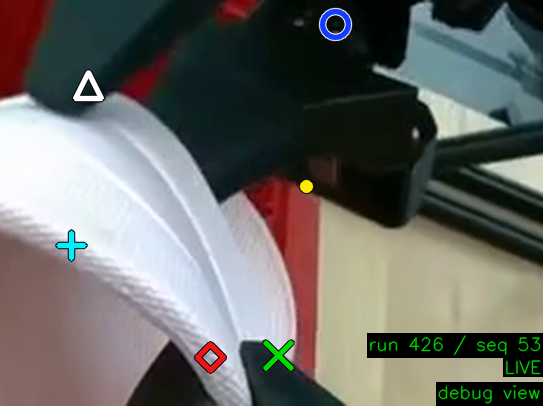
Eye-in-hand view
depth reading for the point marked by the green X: 10 centimetres.
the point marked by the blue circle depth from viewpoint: 19 centimetres.
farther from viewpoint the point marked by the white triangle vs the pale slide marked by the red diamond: The point marked by the white triangle.
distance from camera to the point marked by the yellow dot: 24 centimetres.
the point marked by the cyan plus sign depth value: 8 centimetres.
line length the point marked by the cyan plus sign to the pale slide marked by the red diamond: 2 centimetres.
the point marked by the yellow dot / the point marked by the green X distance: 14 centimetres.
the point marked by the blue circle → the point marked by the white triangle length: 9 centimetres.
